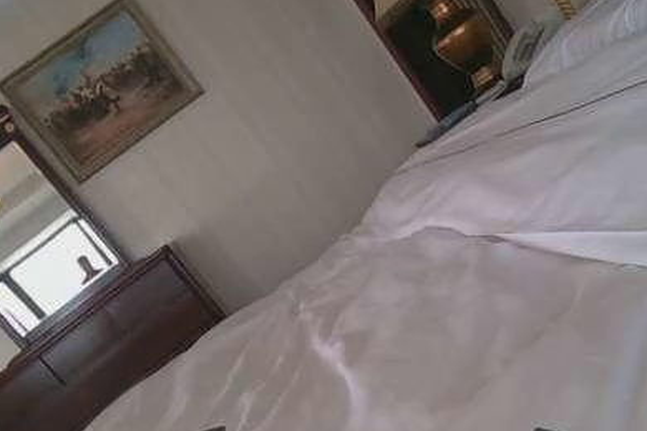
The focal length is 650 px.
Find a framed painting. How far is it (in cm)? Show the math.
Pixel: (110, 80)
Edge pixels: (39, 133), (163, 41)
Size in pixels = √((163 − 39)² + (133 − 41)²) = 154 px
Real size ≈ 76.5 cm
Distance = focal length × real size / size in pixels = 650 × 76.5 / 154 = 322.9 cm
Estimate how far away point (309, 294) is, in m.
1.243
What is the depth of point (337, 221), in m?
3.536
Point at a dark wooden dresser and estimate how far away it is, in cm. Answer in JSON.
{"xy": [150, 312], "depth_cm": 293.0}
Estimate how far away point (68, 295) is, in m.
3.266
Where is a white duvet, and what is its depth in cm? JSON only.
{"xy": [641, 261], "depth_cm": 45.6}
